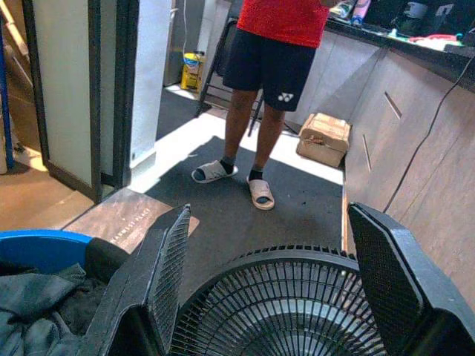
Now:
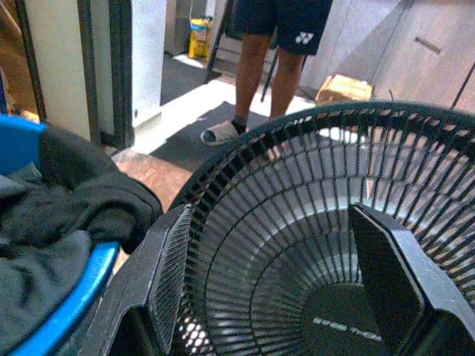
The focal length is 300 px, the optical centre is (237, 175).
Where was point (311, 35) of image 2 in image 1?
[291, 95]
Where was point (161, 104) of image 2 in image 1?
[155, 142]
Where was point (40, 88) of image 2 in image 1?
[46, 133]
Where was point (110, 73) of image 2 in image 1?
[113, 123]
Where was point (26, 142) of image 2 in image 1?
[76, 249]
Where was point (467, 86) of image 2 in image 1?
[416, 158]
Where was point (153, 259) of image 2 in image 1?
on the gripper
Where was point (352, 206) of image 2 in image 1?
on the gripper
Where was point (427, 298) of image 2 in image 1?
on the gripper
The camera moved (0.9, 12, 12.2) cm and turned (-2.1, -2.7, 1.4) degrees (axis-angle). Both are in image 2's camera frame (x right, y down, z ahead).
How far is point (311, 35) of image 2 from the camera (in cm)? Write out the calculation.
In image 1: (291, 95)
Lens distortion: small
Without the rotation = (291, 95) rotated by (2.1, 2.7, -1.4) degrees = (304, 81)
Shift in y = 81 - 35 = 46 px
Pixels from centre = 81 - 175 = -94 px
Depth = (focal length * move down - pixels from centre * move ahead) / shift = (300 * 12 - (-94) * 12.2) / 46 = (3600 - (-1146.8)) / 46 = 4746.8 / 46 = 103.2 cm
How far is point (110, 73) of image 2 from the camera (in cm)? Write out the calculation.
In image 1: (113, 123)
Lens distortion: small
Without the rotation = (113, 123) rotated by (2.1, 2.7, -1.4) degrees = (127, 116)
Shift in y = 116 - 73 = 43 px
Pixels from centre = 116 - 175 = -59 px
Depth = (focal length * move down - pixels from centre * move ahead) / shift = (300 * 12 - (-59) * 12.2) / 43 = (3600 - (-719.8)) / 43 = 4319.8 / 43 = 100.5 cm
